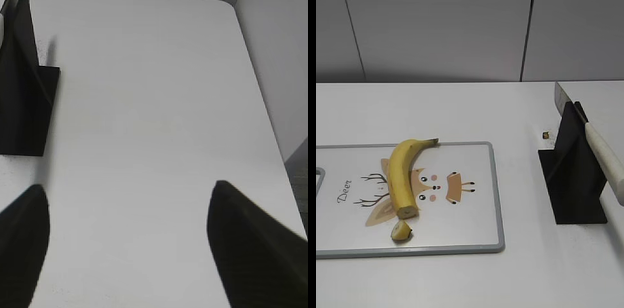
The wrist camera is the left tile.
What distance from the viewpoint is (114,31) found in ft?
1.796

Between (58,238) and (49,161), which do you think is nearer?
(58,238)

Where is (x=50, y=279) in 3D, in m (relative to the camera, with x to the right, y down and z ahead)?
(-0.100, 0.121, 0.323)

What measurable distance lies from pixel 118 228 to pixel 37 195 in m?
0.264

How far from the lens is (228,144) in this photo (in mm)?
449

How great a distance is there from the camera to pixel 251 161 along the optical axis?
44.0 centimetres

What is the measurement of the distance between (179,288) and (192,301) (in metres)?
0.017

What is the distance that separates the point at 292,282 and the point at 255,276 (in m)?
0.017

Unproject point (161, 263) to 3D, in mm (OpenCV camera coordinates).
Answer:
(7, 112, 350)

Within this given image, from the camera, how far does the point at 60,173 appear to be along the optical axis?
1.271ft

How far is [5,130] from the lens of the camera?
1.159ft

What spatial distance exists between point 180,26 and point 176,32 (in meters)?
0.021

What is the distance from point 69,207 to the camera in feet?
1.203

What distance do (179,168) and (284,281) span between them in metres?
0.342

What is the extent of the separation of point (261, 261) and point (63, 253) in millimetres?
289

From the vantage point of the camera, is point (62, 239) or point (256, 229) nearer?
point (256, 229)

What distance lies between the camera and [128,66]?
506 mm

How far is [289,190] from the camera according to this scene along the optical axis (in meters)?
0.423

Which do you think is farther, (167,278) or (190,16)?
(190,16)

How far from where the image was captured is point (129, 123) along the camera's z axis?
0.445 m

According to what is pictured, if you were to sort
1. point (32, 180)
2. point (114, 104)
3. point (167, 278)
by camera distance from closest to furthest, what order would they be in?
point (167, 278), point (32, 180), point (114, 104)

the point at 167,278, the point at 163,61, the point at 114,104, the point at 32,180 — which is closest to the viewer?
the point at 167,278

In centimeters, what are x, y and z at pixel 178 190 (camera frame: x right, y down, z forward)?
(2.9, 4.3, 40.0)
